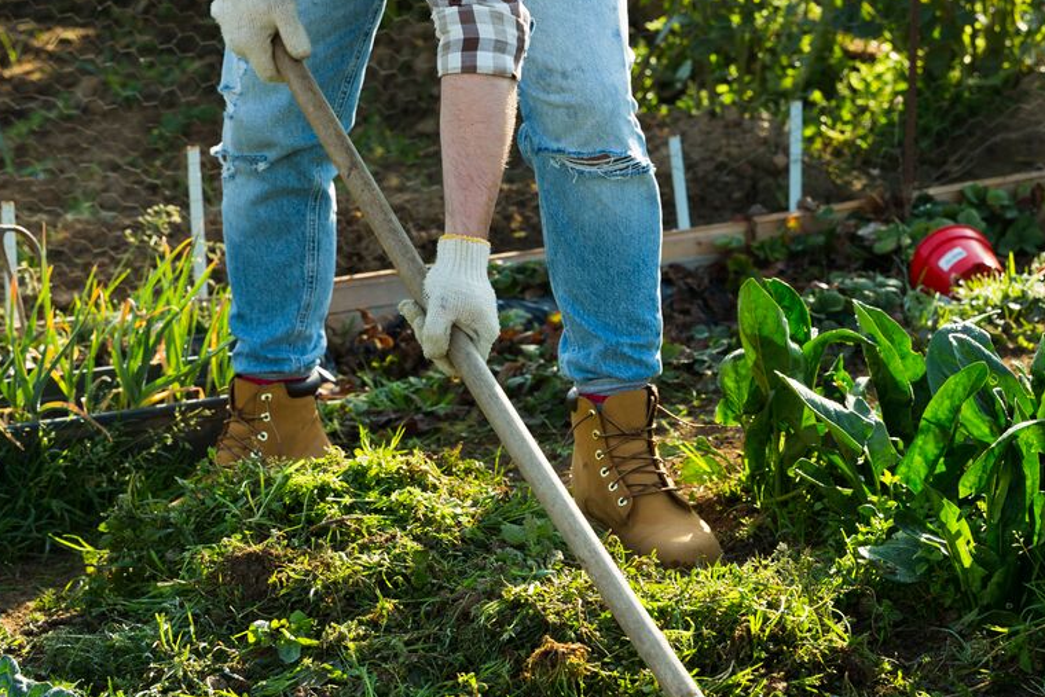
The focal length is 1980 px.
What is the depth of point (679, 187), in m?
4.578
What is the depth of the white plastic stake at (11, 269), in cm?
357.9
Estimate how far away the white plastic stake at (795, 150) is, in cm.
466.8
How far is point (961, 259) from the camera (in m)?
4.238
